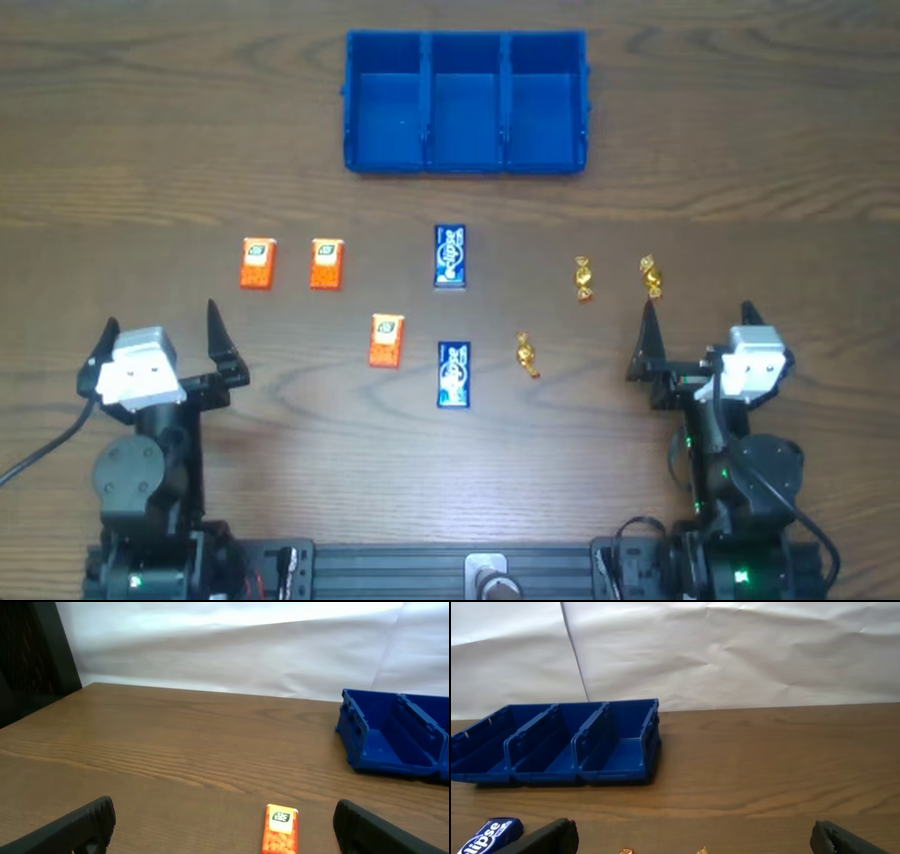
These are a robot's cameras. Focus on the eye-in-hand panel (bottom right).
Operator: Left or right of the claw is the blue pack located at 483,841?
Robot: Measured against the claw, the blue pack located at 483,841 lies left.
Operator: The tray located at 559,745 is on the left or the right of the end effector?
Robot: The tray located at 559,745 lies to the gripper's left.
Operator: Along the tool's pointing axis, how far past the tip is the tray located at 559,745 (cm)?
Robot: In the pointing direction, the distance still to close between the jaws and the tray located at 559,745 is 32.4 centimetres.
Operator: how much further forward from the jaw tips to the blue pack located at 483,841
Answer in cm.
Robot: The axial distance from the jaws to the blue pack located at 483,841 is 11.0 centimetres.
